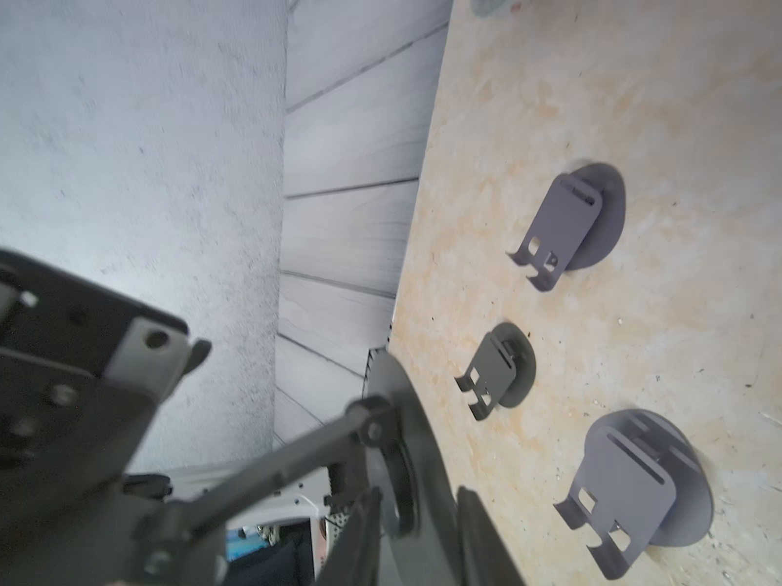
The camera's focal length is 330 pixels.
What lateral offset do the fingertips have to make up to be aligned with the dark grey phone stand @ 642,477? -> Close to 14.4 cm to the right.
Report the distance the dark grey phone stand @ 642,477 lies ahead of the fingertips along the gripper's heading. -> Roughly 8.5 cm.
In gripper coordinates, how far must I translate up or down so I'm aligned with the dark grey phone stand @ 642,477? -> The gripper should go 9.7 cm down.
